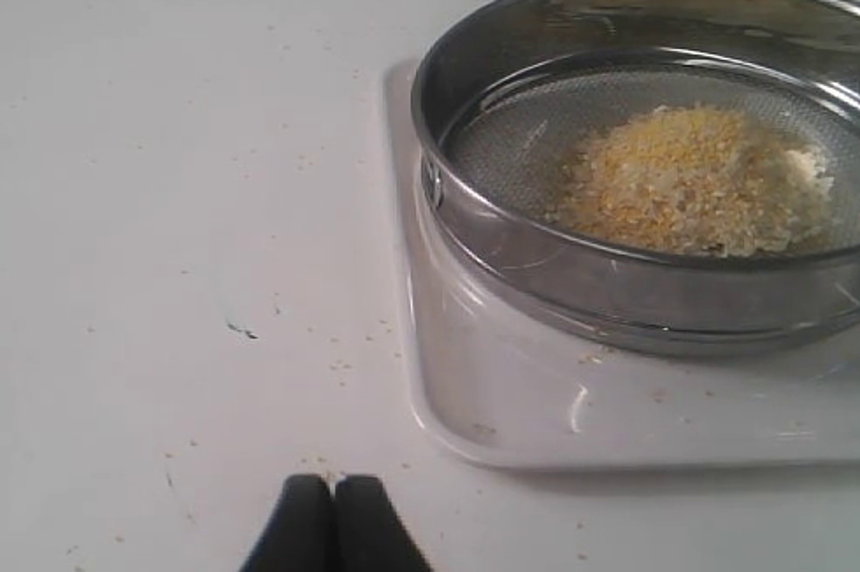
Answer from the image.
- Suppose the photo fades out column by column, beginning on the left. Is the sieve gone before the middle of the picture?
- no
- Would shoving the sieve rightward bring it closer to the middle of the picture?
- no
